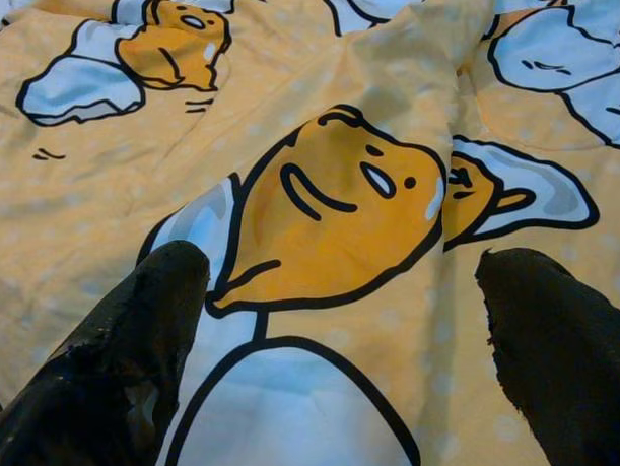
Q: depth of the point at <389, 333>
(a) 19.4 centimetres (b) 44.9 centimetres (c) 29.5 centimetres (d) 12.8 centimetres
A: (a) 19.4 centimetres
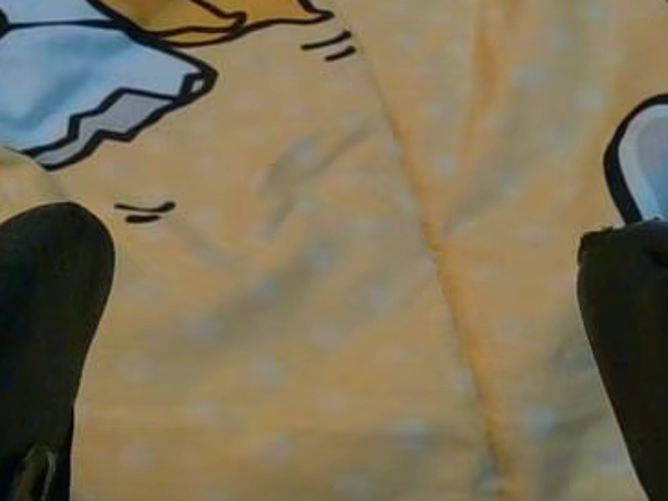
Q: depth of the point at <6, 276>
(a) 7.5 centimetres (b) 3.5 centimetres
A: (a) 7.5 centimetres
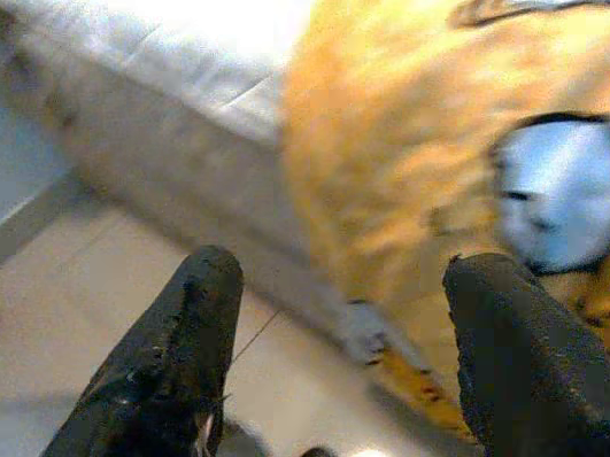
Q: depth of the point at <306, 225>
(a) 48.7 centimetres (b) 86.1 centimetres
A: (a) 48.7 centimetres
